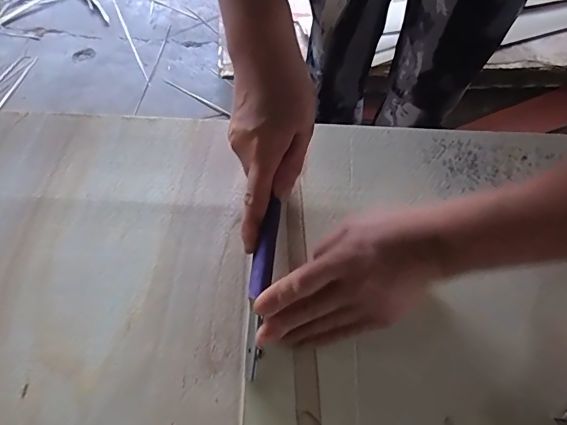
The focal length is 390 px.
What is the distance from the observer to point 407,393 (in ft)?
1.18

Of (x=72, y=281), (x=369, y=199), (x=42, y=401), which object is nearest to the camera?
(x=42, y=401)

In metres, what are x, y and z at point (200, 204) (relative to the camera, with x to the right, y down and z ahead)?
(-0.078, -0.008, 0.367)

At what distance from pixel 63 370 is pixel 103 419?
50 mm

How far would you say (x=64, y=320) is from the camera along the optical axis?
0.32 metres

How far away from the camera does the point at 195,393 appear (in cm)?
30.5

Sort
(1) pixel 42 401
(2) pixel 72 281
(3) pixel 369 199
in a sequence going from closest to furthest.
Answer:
(1) pixel 42 401
(2) pixel 72 281
(3) pixel 369 199

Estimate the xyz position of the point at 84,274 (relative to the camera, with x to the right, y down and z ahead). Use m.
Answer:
(-0.170, 0.053, 0.336)

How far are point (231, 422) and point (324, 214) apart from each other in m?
0.19

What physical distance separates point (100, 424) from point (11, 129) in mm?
285

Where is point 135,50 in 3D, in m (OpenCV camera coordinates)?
(-0.515, -0.561, 1.363)

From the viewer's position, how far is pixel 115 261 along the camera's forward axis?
1.122ft

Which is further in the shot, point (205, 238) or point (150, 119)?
point (150, 119)

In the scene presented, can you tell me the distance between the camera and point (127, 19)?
56.62 inches

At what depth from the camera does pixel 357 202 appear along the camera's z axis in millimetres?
376

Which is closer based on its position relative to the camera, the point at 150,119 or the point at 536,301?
the point at 536,301

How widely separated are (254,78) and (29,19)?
1.57m

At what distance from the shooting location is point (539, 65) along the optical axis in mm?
1206

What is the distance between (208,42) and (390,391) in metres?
1.31

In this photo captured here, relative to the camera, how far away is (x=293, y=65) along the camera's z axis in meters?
0.31

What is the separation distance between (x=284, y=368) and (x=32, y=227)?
0.829 ft

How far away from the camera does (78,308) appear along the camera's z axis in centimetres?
32.5

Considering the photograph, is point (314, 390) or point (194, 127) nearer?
point (314, 390)
